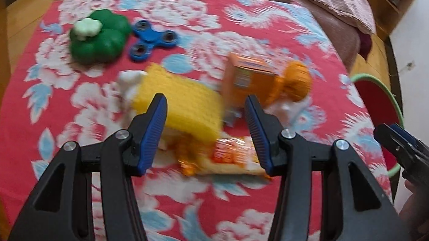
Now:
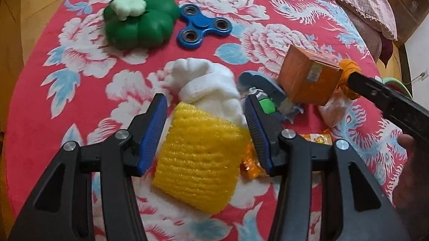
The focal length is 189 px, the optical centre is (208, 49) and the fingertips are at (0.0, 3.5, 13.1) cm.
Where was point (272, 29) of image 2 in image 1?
[221, 37]
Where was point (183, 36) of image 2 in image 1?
[132, 50]
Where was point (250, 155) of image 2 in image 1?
[187, 155]
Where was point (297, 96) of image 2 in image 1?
[231, 101]
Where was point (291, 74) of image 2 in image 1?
[227, 81]
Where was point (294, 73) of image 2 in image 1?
[228, 79]
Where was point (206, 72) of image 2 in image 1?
[139, 82]
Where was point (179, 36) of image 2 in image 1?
[130, 51]
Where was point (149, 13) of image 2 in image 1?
[104, 33]
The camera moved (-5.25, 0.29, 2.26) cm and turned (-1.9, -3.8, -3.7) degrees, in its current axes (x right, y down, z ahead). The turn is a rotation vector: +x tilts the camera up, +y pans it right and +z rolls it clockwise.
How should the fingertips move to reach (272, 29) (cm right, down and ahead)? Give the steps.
Match in image 1: (221, 37)
Lens distortion: too large to triangulate
Estimated depth: about 26.0 cm
Right of the camera: about 9.2 cm
Down from the camera: about -3.0 cm
Offset = (right, down, depth) - fingertips = (9.2, -3.0, 26.0) - (0.0, 3.5, 13.1) = (9.2, -6.5, 12.9) cm
Between the fingers? no
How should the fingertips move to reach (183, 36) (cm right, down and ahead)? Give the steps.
Match in image 1: (132, 50)
Lens distortion: too large to triangulate
Estimated depth: about 21.5 cm
Right of the camera = (x - centre x) * depth / focal length = (183 - 208) * 21.5 / 189 = -2.8 cm
Down from the camera = (y - centre y) * depth / focal length = (36 - 49) * 21.5 / 189 = -1.5 cm
Offset = (right, down, depth) - fingertips = (-2.8, -1.5, 21.5) - (0.0, 3.5, 13.1) = (-2.8, -5.0, 8.4) cm
Between the fingers? no
